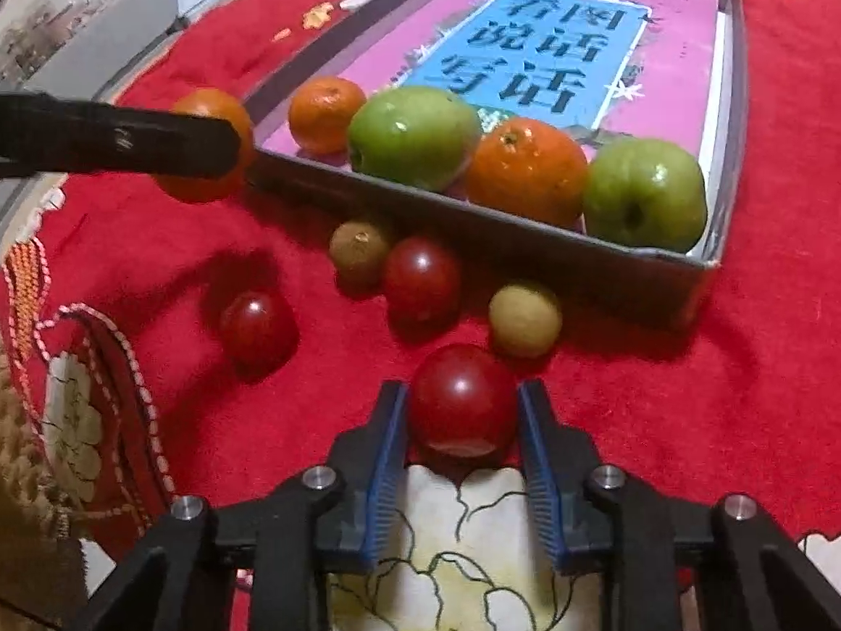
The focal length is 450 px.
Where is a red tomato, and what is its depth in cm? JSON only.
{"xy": [463, 398], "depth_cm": 11.0}
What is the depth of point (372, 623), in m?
0.095
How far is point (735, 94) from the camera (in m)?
0.159
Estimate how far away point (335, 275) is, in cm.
17.0
